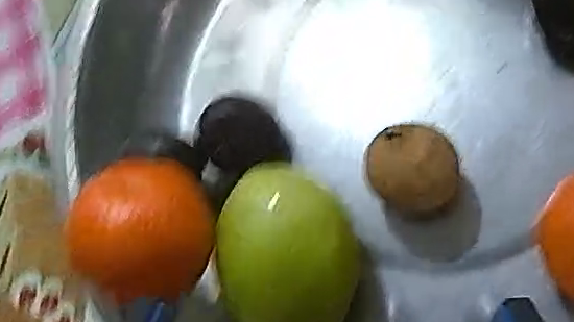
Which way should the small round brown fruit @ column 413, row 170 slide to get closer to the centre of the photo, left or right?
left
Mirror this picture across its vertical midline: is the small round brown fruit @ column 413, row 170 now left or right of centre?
left
